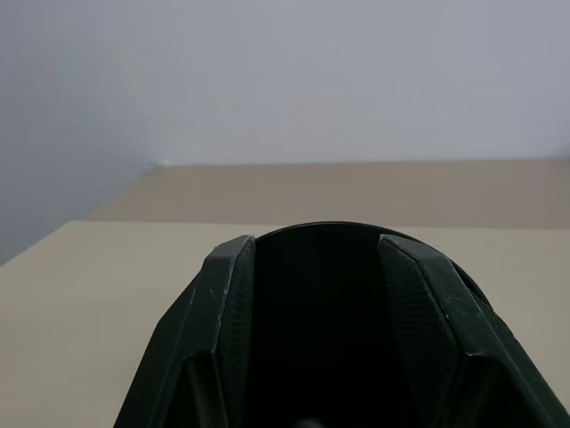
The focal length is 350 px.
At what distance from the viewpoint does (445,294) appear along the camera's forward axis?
0.066 m

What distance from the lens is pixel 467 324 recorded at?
6.1 centimetres

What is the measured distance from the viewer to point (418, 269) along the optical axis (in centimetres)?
7.4

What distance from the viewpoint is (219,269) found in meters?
0.074

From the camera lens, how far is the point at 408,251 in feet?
0.267

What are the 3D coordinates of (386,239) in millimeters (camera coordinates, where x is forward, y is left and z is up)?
(97, -28, -6)

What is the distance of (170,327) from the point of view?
0.212 feet

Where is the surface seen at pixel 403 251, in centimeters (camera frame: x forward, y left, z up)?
(8.3, -2.8, -0.8)

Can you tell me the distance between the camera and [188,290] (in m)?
0.071

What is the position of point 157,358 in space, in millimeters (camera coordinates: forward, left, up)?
(61, 22, -25)

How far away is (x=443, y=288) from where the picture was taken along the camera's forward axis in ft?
0.221

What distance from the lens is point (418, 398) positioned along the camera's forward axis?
2.84 inches

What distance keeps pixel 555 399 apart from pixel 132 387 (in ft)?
0.229
